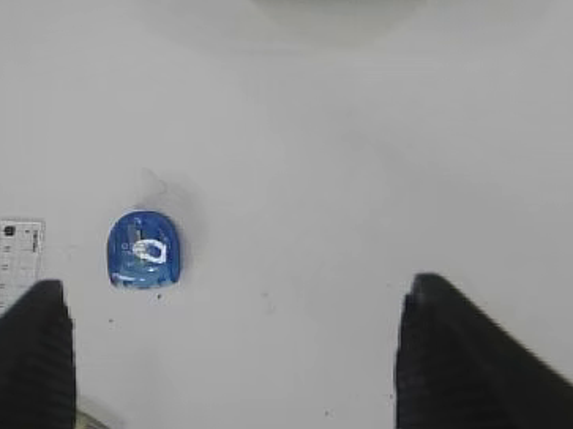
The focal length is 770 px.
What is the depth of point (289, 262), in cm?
40.6
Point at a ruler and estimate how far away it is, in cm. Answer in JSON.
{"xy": [16, 242], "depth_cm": 43.0}
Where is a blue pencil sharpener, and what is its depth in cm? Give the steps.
Position in the image: (142, 253)
Edge pixels: (144, 212), (144, 287)
Size in pixels = 287 - 212 = 75 px
True size ≈ 3.9 cm
Distance from the camera = focal length * true size / size in pixels = 770 * 3.9 / 75 = 40.0 cm
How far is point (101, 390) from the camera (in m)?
0.416
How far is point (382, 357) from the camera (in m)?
0.394
